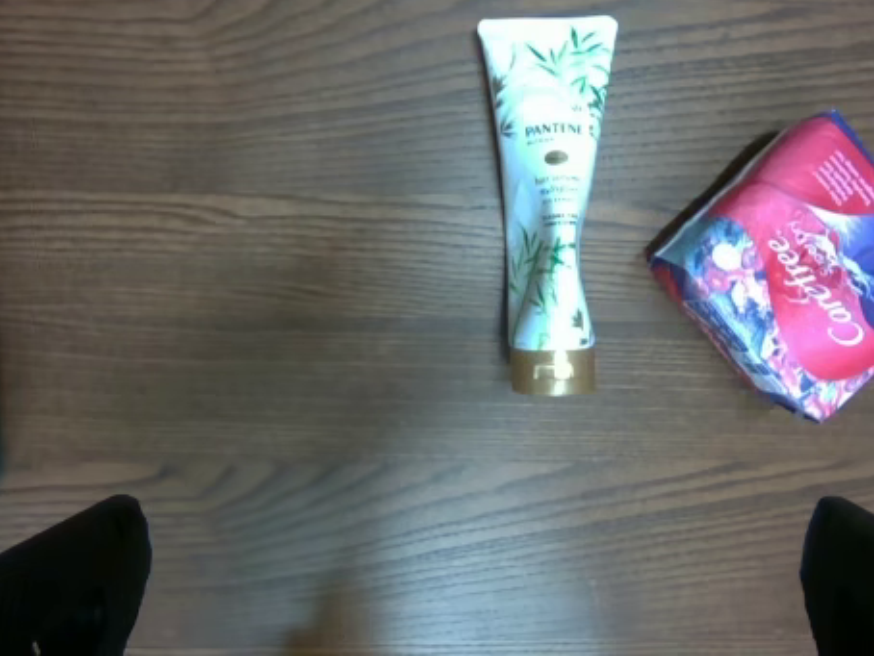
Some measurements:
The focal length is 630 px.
1. To line the hand up with the Pantene tube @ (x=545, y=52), how far left or right, and how far up or down (centimetres)?
4.5 right, 4.9 up
2. How far ahead of the fingertips, along the gripper's axis, is the Pantene tube (centimetres)? Digits only.
30.1
